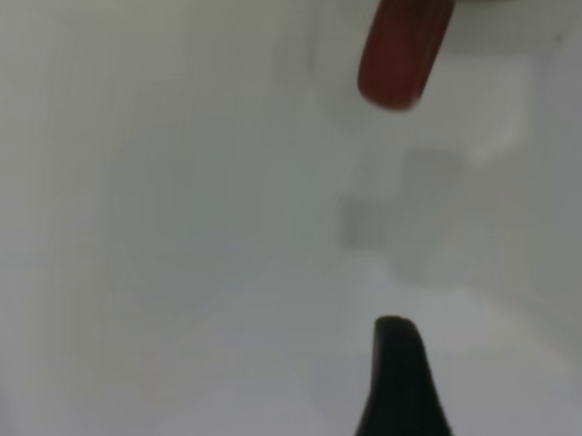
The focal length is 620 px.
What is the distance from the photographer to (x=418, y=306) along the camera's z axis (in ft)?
0.859

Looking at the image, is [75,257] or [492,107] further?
[75,257]

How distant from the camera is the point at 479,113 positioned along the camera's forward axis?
228 millimetres

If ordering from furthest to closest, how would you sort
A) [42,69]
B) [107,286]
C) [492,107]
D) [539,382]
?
[107,286], [42,69], [539,382], [492,107]

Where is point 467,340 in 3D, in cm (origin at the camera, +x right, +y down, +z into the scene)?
(7.3, 5.1, 25.9)

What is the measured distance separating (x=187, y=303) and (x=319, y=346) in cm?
6.7

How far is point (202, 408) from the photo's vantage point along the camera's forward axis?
1.052 feet

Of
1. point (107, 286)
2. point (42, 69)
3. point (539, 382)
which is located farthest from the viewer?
point (107, 286)

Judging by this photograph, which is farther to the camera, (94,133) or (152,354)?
(152,354)

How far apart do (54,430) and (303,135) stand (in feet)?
0.773

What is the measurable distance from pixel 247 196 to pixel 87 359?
13.8cm

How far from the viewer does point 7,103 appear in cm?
29.6

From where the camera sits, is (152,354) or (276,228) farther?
(152,354)

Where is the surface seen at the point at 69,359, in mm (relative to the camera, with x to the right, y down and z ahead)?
(-119, 76, 339)

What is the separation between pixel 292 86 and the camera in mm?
249

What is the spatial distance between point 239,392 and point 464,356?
11.2cm

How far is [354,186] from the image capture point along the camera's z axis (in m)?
0.254

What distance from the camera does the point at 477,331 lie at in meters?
0.257

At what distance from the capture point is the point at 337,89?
243mm

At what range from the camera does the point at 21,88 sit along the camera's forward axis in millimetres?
290

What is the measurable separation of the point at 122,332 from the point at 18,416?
10.3 centimetres

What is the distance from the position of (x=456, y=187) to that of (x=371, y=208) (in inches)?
1.37

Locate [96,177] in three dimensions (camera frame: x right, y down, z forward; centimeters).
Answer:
(-9.0, -1.9, 29.4)
